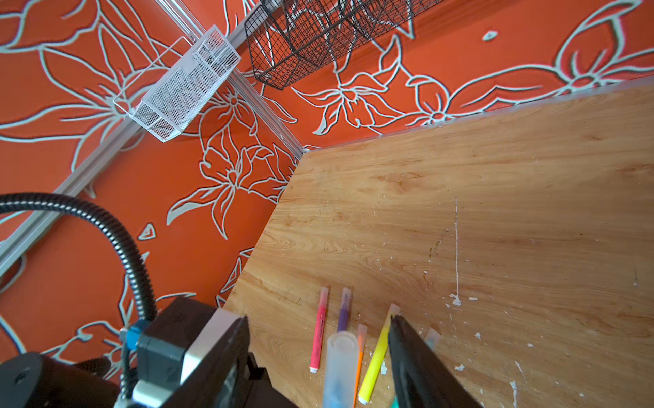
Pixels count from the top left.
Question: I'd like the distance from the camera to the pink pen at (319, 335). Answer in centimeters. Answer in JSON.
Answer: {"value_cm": 41.8}

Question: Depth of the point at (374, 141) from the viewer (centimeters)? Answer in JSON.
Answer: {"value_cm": 65.5}

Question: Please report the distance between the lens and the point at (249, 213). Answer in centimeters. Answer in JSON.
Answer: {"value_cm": 76.5}

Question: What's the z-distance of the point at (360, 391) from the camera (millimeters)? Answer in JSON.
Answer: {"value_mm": 333}

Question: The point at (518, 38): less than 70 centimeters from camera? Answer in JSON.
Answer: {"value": true}

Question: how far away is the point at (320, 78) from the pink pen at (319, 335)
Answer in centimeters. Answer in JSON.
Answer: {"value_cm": 57.4}

